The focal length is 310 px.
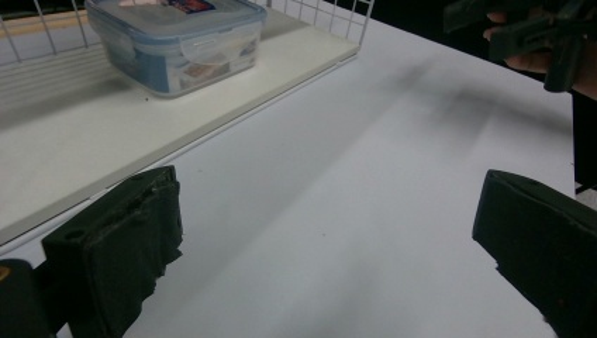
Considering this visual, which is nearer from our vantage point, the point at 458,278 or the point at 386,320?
the point at 386,320

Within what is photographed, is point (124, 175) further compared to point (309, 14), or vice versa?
point (309, 14)

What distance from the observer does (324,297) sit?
0.158 m

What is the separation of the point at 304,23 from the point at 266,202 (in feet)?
1.023

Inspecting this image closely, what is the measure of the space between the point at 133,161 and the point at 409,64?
35.7 centimetres

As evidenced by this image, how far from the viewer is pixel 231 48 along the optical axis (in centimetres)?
25.5

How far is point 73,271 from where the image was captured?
0.184 ft

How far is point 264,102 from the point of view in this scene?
275 mm

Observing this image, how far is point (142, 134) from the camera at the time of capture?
0.208 metres

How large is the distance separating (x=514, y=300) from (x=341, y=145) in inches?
6.01

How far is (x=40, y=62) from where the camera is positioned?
25.1 centimetres

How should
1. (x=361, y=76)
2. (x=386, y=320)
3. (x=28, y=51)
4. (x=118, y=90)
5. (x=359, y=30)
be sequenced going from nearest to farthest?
(x=386, y=320) < (x=118, y=90) < (x=28, y=51) < (x=361, y=76) < (x=359, y=30)

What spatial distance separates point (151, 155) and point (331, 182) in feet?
0.404

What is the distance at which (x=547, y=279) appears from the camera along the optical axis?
0.070 meters

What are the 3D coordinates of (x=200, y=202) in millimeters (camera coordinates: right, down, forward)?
(-61, 21, 191)

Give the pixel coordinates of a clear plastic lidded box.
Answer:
(176, 42)

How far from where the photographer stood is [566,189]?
0.855 ft

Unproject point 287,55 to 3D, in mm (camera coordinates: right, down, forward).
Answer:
(-12, -124, 334)
